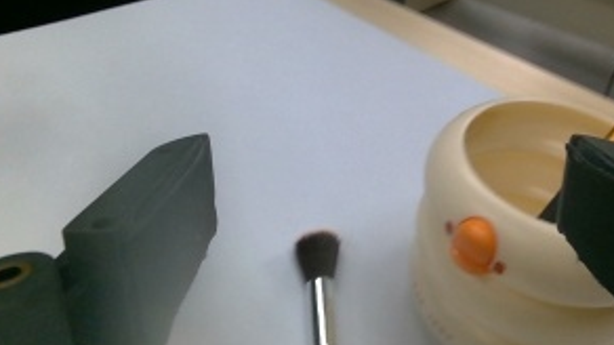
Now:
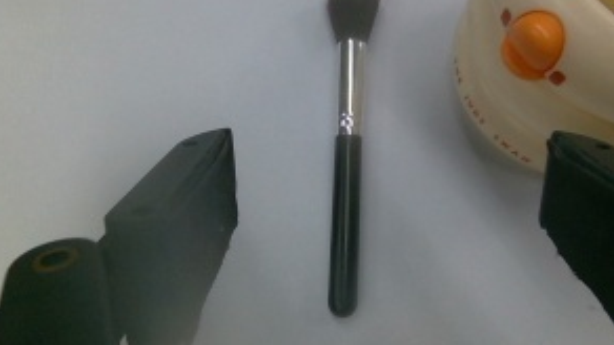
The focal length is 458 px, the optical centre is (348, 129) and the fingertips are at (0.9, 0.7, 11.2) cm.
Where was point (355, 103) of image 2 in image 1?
[328, 337]
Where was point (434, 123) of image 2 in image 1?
out of view
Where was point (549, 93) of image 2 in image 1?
[497, 286]
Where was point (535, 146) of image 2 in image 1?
out of view
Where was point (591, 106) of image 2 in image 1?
[533, 289]
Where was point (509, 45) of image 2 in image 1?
[457, 248]
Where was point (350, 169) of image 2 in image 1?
out of view
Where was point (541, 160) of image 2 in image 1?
out of view
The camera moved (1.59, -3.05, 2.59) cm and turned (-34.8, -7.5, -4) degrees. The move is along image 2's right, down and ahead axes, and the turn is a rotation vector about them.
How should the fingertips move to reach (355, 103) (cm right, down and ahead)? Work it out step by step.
Match in image 1: (328, 337)
Lens distortion: small
With the camera's turn undone = (328, 337) rotated by (34.8, 7.5, 4) degrees = (385, 45)
Disparity in y = 45 - 103 = -58 px
Pixels from centre = 45 - 129 = -84 px
Depth = (focal length * move down - pixels from centre * move ahead) / disparity = (458 * (-3.05) - (-84) * 2.59) / (-58) = (-1396.9 - (-217.56)) / (-58) = -1179.34 / (-58) = 20.3 cm
Right of the camera = (x - centre x) * depth / focal length = (355 - 348) * 20.3 / 458 = 0.3 cm
Down from the camera = (y - centre y) * depth / focal length = (103 - 129) * 20.3 / 458 = -1.2 cm
Offset = (right, down, depth) - fingertips = (0.3, -1.2, 20.3) - (0.9, 0.7, 11.2) = (-0.6, -1.9, 9.1) cm
Between the fingers? no
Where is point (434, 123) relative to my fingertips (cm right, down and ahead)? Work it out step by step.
Match in image 1: out of view, so can't triangulate
Depth ~ 21.0 cm
Right of the camera = (x - centre x) * depth / focal length = (434 - 348) * 21.0 / 458 = 3.9 cm
Down from the camera = (y - centre y) * depth / focal length = (123 - 129) * 21.0 / 458 = -0.3 cm
Offset = (right, down, depth) - fingertips = (3.9, -0.3, 21.0) - (0.9, 0.7, 11.2) = (3.0, -1.0, 9.8) cm
Between the fingers? no
